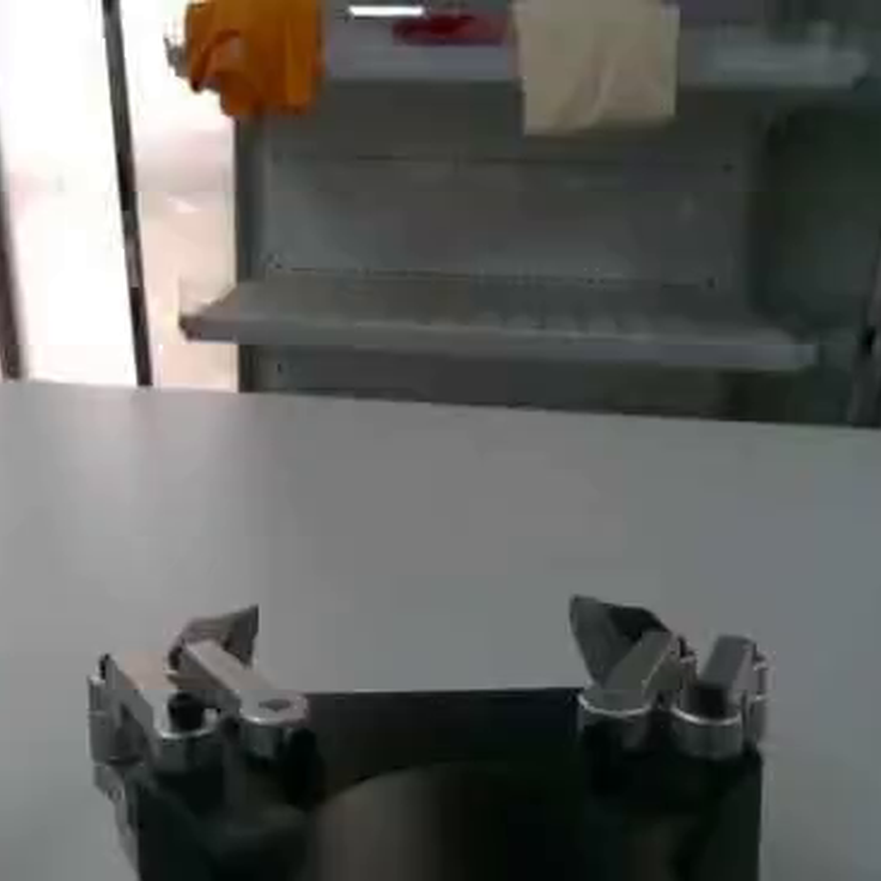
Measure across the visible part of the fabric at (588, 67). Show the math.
Actual size ≈ 19.2 cm
Edge pixels: (520, 67), (676, 67)
Size in pixels = 676 - 520 = 156 px
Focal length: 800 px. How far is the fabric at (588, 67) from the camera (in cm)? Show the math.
Distance = focal length × actual size / size in pixels = 800 × 19.2 / 156 = 98.5 cm
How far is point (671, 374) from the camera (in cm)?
144.2
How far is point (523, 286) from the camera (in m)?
1.375
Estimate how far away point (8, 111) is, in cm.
172.2
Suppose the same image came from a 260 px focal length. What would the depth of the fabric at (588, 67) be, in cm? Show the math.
Distance = focal length × actual size / size in pixels = 260 × 19.2 / 156 = 32.0 cm
